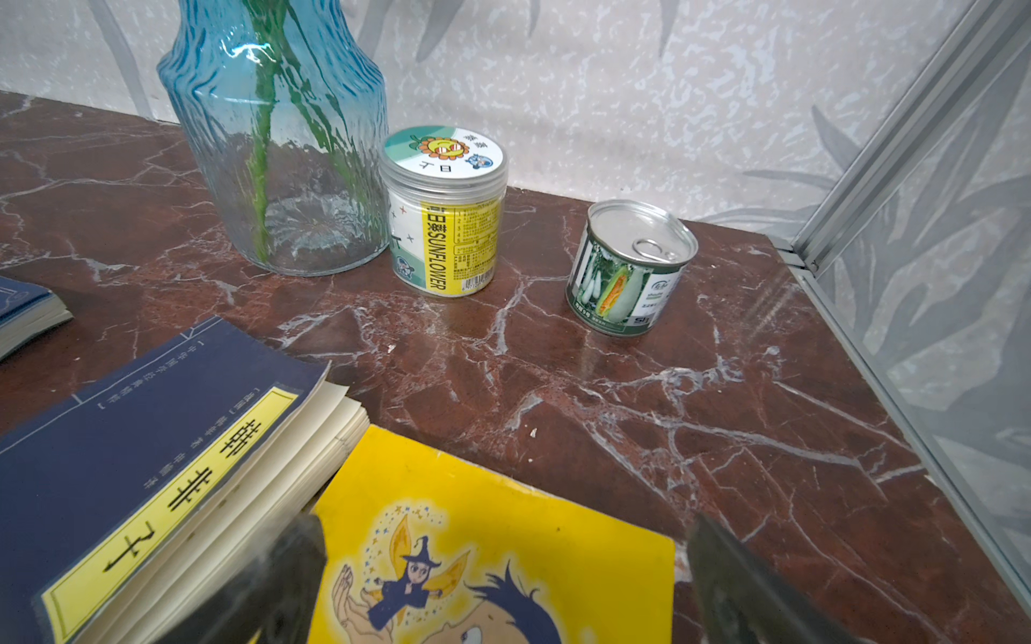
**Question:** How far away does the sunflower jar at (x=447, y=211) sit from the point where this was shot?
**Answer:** 22.6 cm

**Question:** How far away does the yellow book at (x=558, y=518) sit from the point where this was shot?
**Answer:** 15.7 cm

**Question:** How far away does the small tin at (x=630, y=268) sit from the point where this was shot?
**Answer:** 23.2 cm

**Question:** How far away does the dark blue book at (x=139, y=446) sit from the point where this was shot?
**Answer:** 16.2 cm

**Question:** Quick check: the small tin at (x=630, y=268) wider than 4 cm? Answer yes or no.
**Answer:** yes

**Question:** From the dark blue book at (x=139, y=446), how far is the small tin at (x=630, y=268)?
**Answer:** 26.8 cm

